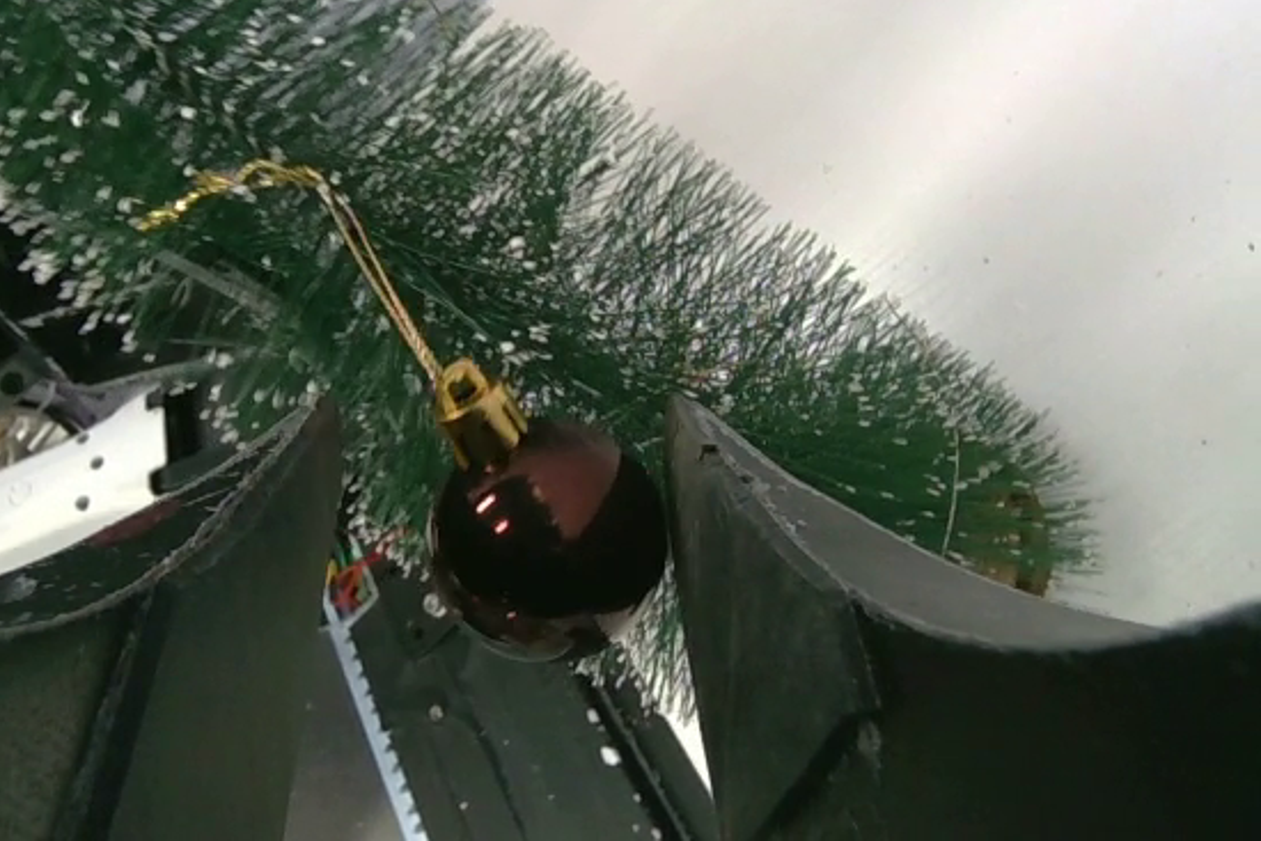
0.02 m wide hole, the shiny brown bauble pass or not No.
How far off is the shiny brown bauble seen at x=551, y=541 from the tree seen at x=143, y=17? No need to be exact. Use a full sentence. The straight-line distance between the tree seen at x=143, y=17 and the shiny brown bauble seen at x=551, y=541 is 0.10 m.
